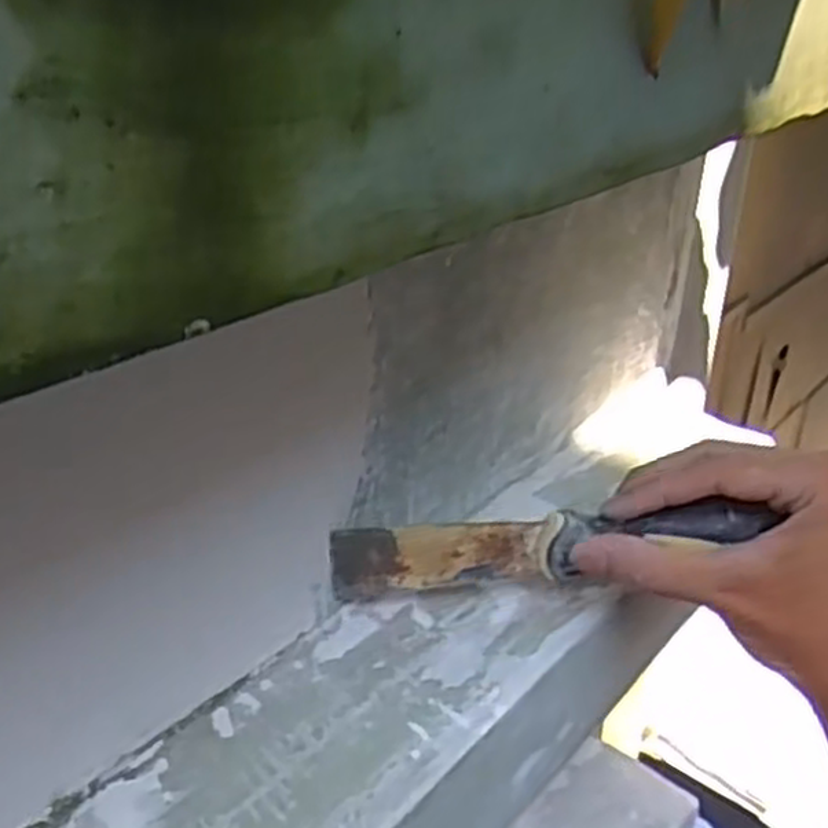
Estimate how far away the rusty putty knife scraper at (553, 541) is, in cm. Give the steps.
Endpoints: (330, 563), (781, 522)
True size ≈ 18.7 cm
Size in pixels = √((781 − 330)² + (563 − 522)²) = 453 px
Focal length ≈ 980 px
Depth = focal length × true size / size in pixels = 980 × 18.7 / 453 = 40.5 cm
